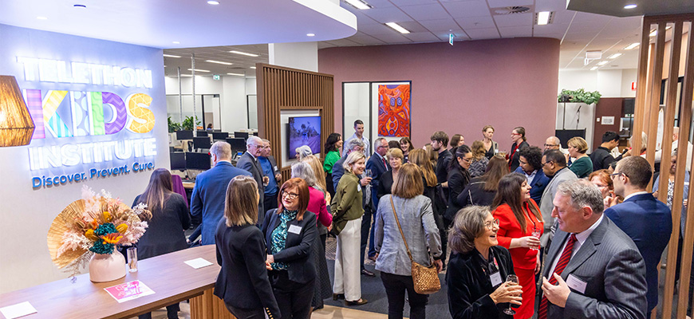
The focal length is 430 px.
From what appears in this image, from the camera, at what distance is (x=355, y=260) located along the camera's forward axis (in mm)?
4125

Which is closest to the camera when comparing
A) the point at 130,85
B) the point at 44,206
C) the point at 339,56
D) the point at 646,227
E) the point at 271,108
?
the point at 646,227

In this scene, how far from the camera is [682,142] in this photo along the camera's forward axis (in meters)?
3.27

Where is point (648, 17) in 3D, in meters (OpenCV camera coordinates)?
(2.33, -1.09, 3.32)

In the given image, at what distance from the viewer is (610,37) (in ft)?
29.1

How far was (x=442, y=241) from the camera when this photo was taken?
4.88 metres

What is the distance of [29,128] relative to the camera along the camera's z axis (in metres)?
2.34

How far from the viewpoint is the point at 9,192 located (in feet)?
12.9

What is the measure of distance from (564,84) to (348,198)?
58.1 ft

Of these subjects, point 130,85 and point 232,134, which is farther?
point 232,134

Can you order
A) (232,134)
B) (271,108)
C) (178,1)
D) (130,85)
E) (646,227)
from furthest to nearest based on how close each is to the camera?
(232,134) → (271,108) → (130,85) → (178,1) → (646,227)

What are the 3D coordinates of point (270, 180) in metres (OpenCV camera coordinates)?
(-0.97, 0.27, 5.46)

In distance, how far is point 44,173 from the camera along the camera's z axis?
4.21 metres

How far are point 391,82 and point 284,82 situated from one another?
423cm

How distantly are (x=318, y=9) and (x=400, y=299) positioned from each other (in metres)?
2.55

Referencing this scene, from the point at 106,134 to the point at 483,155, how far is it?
441 centimetres

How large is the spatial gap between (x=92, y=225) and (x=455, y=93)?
8.23 m

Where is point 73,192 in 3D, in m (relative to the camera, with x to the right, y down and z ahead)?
(-2.86, 0.35, 4.50)

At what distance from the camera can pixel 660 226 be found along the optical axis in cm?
256

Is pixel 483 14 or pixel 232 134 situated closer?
pixel 483 14

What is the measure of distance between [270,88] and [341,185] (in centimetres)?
261

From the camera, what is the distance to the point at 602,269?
1862 millimetres

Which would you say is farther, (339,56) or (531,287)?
(339,56)
